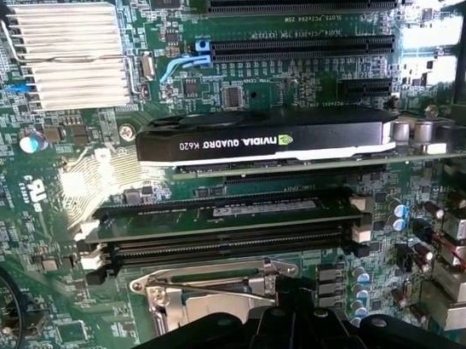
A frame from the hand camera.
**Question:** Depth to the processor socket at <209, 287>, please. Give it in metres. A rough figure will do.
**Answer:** 0.20

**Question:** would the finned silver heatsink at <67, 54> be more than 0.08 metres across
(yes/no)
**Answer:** No.

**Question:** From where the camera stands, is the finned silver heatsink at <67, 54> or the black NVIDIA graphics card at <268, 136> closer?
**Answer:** black NVIDIA graphics card

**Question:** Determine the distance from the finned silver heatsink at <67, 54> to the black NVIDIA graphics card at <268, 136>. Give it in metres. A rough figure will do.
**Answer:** 0.11

